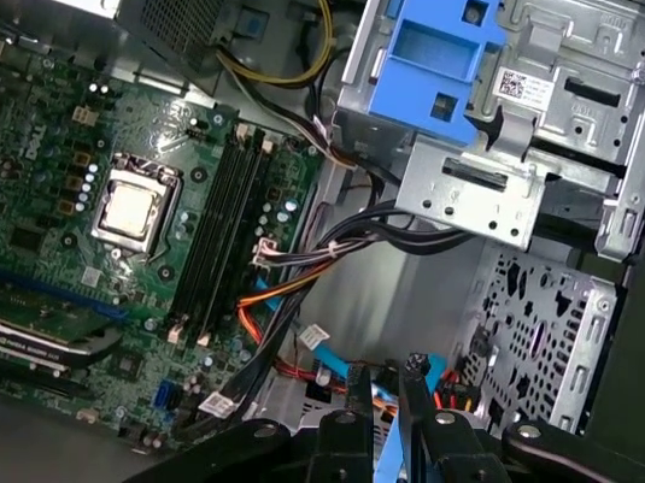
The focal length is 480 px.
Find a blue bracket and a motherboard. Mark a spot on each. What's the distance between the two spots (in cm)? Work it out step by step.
Blue bracket: pixel (447, 28), depth ≈ 19.8 cm
Motherboard: pixel (125, 199), depth ≈ 34.1 cm
Gap across the image ≈ 21.6 cm
Depth gap = 34.1 − 19.8 = 14.3 cm
Distance = √(gap across the image² + depth gap²) = √(21.6² + 14.3²) = 25.9 cm
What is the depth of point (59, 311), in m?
0.309
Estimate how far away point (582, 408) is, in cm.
19.9
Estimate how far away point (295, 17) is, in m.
0.362
